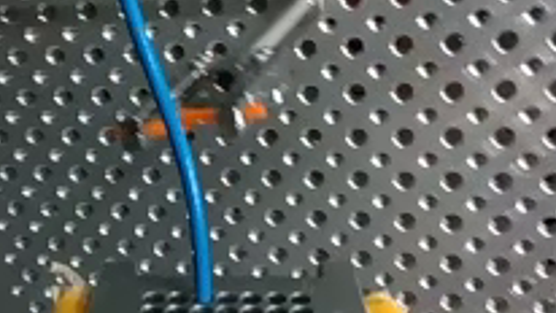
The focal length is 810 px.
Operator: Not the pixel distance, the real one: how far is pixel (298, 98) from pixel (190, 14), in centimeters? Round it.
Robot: 6 centimeters
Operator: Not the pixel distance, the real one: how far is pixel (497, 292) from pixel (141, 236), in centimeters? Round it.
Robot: 17 centimeters
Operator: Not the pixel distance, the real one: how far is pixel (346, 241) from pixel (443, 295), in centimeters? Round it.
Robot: 5 centimeters
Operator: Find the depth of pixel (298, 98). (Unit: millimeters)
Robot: 363 millimeters
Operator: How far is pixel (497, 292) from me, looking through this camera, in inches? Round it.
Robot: 15 inches
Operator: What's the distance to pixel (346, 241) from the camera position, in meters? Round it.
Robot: 0.38 meters
